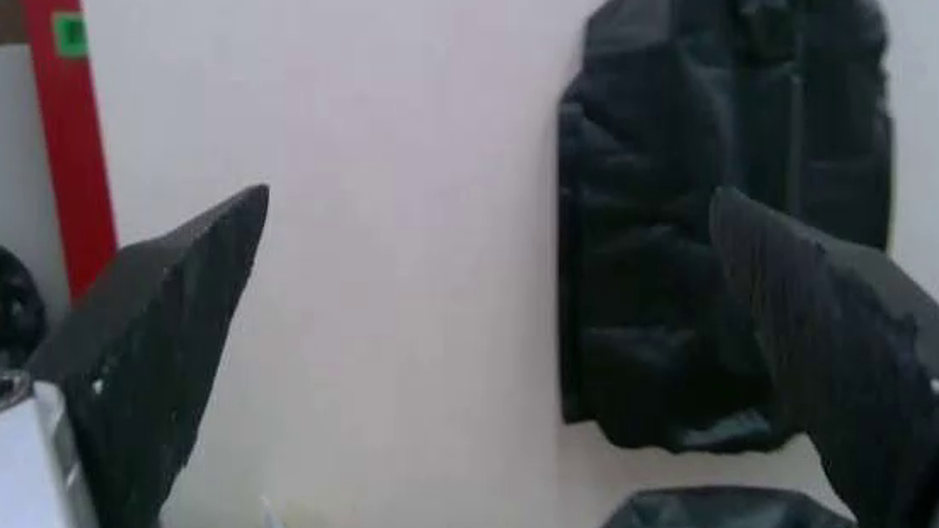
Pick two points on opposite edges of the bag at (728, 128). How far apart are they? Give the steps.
Actual size ~ 29.7 cm
Edges: (559, 128), (890, 128)
Size in the image = 890 - 559 = 331 px
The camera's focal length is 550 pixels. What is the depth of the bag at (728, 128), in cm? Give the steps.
Depth = focal length * actual size / size in the image = 550 * 29.7 / 331 = 49.4 cm
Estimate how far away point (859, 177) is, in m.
0.498
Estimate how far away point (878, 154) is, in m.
0.498
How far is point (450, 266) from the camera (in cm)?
56.5
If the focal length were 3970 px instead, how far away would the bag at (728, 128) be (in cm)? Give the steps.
Depth = focal length * actual size / size in the image = 3970 * 29.7 / 331 = 356.2 cm
